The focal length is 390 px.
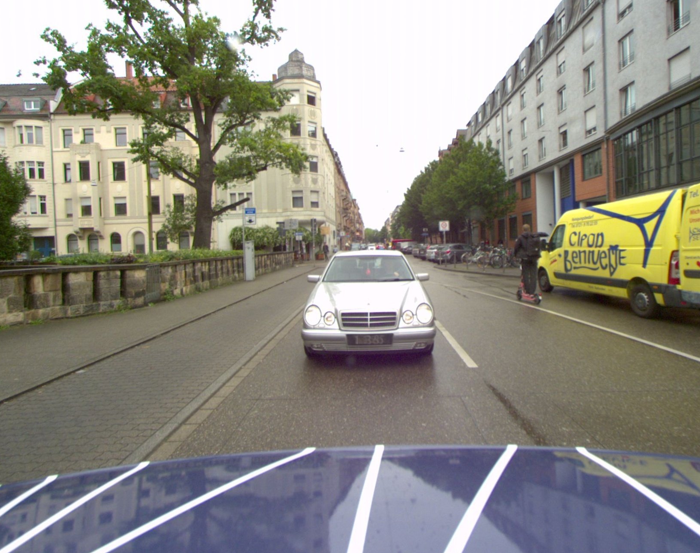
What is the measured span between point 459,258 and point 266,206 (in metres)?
22.0

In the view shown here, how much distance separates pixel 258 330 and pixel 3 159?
43.5 ft

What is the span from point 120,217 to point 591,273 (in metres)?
44.5

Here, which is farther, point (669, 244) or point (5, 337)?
point (5, 337)

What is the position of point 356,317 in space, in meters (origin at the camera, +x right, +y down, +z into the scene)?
(0.12, 0.49, 4.87)

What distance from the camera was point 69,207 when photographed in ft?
140

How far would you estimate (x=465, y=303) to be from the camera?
10.6 meters

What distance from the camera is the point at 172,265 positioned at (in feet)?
41.2

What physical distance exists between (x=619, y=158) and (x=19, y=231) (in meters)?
27.7

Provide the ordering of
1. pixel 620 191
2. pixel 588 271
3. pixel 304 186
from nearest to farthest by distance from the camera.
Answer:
pixel 588 271 < pixel 620 191 < pixel 304 186

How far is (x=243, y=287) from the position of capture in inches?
619

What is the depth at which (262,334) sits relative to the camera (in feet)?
25.0

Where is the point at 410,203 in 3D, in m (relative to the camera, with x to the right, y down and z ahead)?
(9.59, -11.12, 58.25)

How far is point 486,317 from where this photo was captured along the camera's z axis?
8631 mm

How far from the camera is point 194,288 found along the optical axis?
13.1 metres

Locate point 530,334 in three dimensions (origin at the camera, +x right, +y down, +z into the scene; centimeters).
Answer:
(331, 104, 690)

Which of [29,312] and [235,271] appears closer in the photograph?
[29,312]

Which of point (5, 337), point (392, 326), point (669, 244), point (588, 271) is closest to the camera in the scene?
point (392, 326)

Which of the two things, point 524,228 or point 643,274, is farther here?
point 524,228

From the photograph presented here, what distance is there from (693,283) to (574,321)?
2.47 metres

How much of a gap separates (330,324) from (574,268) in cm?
777

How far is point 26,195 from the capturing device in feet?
48.1

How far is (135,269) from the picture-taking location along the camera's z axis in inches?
444
